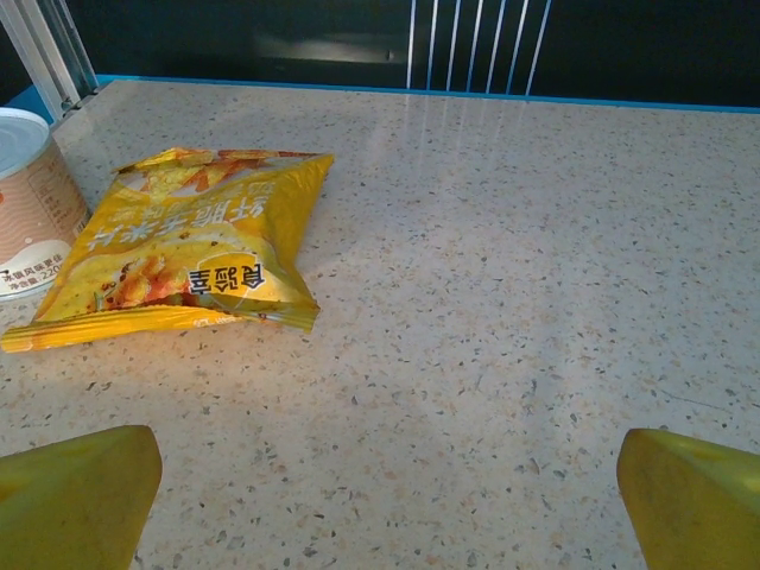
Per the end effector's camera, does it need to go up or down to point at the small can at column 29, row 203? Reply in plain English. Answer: In image space, the end effector points at the small can at column 29, row 203 after moving up.
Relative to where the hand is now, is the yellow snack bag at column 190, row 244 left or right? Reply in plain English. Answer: The yellow snack bag at column 190, row 244 lies to the gripper's left.
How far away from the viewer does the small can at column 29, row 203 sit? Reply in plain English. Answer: From where the picture was taken, the small can at column 29, row 203 is about 0.21 meters away.
